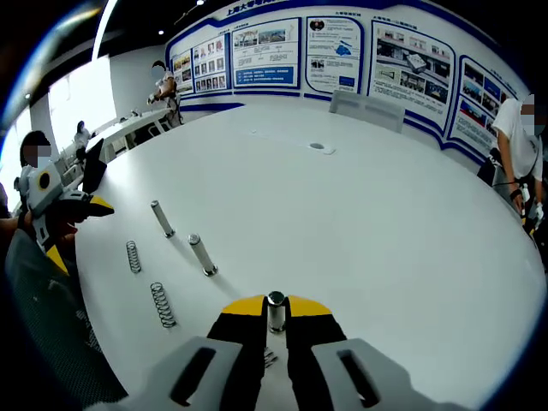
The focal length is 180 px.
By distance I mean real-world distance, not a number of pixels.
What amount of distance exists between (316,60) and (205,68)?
2.224 metres

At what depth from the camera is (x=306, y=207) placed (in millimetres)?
272

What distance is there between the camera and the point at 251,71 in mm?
2071

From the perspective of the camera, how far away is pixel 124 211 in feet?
0.858

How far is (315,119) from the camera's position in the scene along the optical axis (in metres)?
0.727

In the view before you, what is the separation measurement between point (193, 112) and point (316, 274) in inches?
169.71

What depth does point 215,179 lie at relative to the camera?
33.3 centimetres

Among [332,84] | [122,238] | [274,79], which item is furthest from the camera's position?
[274,79]

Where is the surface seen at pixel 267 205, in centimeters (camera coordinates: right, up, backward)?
(-1.5, 0.8, -27.4)

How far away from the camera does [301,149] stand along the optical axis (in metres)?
0.444

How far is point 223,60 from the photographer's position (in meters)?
2.138

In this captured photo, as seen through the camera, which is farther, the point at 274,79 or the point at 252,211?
the point at 274,79

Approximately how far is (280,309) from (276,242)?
0.114 metres

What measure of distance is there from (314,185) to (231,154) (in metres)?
0.224

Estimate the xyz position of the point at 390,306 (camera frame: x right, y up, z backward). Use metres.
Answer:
(0.125, -0.106, -0.150)

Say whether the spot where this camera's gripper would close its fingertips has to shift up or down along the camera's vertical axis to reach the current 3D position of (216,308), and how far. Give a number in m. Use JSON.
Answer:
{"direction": "down", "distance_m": 0.037}

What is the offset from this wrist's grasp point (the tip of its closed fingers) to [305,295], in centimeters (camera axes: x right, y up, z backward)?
(2.5, -2.5, -4.4)

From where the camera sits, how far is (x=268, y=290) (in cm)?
17.4

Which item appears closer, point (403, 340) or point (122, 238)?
point (403, 340)

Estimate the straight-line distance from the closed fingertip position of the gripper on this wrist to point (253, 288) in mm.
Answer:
61

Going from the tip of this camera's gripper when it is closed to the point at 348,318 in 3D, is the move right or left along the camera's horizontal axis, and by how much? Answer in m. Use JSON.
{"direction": "right", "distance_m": 0.066}

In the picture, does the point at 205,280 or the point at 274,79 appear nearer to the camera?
the point at 205,280

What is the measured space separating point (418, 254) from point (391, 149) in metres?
0.458

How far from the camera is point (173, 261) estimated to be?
0.637 ft

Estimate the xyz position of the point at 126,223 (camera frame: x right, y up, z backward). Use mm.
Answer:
(-270, -22, -239)

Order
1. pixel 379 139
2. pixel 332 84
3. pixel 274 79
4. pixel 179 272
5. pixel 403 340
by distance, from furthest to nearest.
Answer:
pixel 274 79
pixel 332 84
pixel 379 139
pixel 179 272
pixel 403 340

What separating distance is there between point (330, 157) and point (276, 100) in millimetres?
2285
